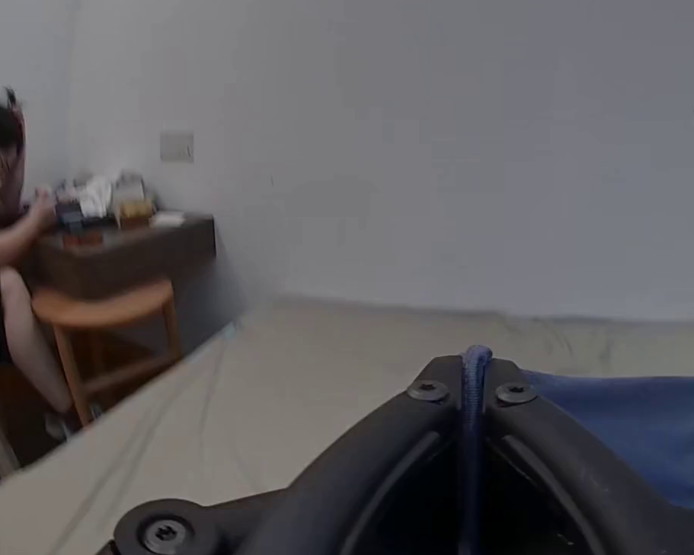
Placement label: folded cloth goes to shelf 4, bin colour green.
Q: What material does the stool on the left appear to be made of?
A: The stool appears to be made of wood.
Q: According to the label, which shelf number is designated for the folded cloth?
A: Shelf 4
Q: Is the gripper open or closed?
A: The gripper is closed, with fabric pinched between its fingertips.
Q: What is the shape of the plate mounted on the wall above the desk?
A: Roughly square
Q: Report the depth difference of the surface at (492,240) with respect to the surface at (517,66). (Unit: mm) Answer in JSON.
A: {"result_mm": 184}
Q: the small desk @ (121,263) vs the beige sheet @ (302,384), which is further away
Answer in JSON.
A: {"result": "small desk"}
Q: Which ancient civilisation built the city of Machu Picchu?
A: Machu Picchu was built by the Inca civilisation in the fifteenth century.
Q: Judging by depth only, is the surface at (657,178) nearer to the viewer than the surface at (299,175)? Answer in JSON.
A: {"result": true}
